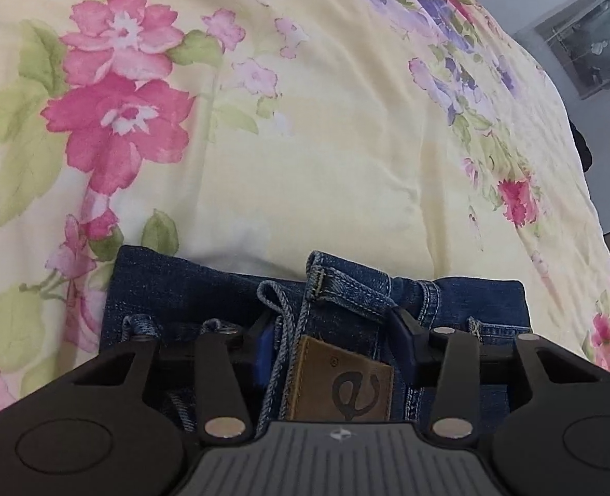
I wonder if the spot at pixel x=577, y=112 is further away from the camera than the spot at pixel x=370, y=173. Yes
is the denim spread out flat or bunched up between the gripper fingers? it's bunched up between the gripper fingers.
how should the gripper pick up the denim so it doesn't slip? pinch the thick waistband firmly
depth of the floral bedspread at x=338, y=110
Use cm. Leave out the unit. 25
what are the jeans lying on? the jeans are lying on a cream fabric with a flower print.
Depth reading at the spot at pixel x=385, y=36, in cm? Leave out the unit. 31
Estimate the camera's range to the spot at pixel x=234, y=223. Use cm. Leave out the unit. 18
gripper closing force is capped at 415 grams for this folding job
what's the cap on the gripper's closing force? 415 grams
